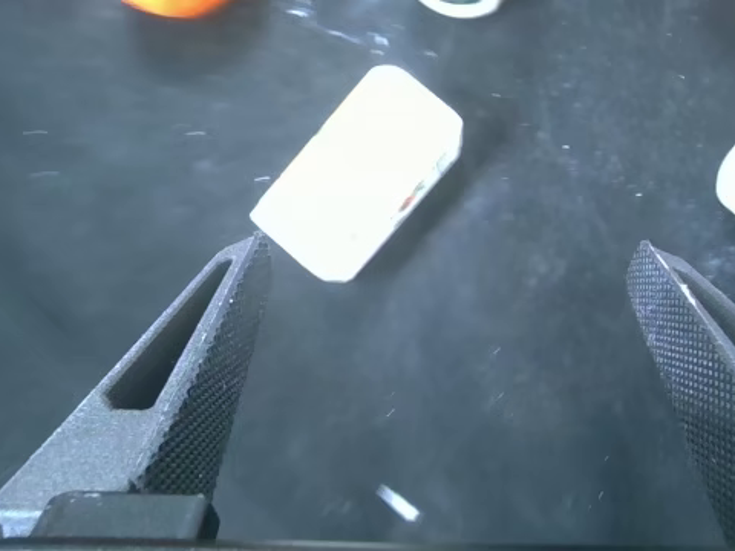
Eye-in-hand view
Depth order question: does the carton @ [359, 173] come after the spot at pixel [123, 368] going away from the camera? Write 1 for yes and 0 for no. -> 1
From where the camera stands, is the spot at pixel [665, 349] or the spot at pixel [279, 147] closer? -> The spot at pixel [665, 349].
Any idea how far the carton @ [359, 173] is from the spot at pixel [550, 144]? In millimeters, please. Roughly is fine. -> Around 90 mm.
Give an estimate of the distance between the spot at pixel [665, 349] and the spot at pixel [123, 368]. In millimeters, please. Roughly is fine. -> Around 105 mm.
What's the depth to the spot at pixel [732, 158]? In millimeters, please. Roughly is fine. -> Around 194 mm.
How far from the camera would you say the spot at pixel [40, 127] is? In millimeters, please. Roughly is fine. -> Around 267 mm.
